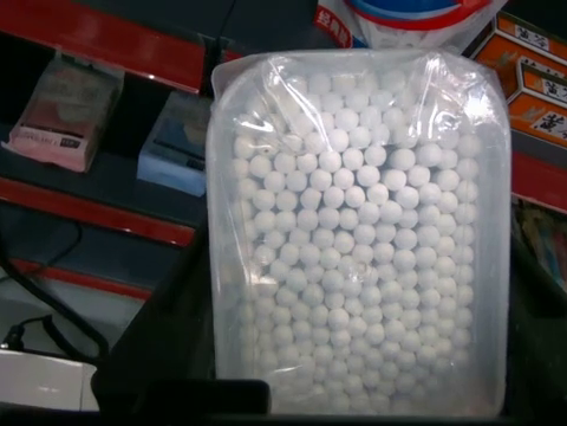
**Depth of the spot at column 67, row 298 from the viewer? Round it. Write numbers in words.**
forty-two inches

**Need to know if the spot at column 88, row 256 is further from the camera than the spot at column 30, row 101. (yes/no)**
yes

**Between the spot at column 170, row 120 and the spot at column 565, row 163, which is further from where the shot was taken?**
the spot at column 170, row 120

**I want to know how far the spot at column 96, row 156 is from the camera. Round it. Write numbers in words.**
twenty-eight inches

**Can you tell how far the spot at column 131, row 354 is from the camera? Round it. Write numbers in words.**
three inches

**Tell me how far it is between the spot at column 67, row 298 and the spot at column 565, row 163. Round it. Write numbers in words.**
forty-five inches

